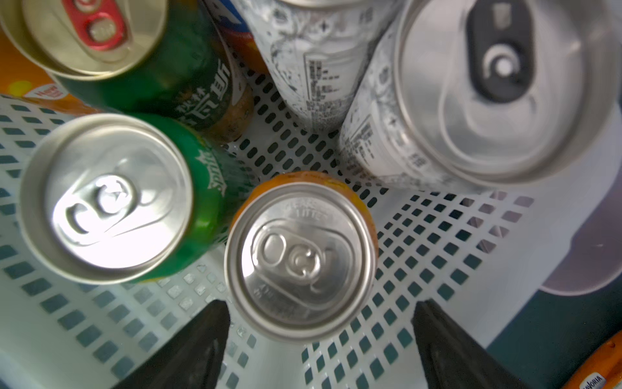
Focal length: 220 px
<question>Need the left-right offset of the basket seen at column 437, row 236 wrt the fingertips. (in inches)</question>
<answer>I'd say 3.2 inches right.</answer>
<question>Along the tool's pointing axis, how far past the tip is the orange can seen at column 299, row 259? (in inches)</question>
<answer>Still 0.6 inches.</answer>
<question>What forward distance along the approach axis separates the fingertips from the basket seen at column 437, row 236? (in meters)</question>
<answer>The basket seen at column 437, row 236 is 0.058 meters ahead.</answer>
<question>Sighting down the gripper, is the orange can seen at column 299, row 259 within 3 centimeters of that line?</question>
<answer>yes</answer>
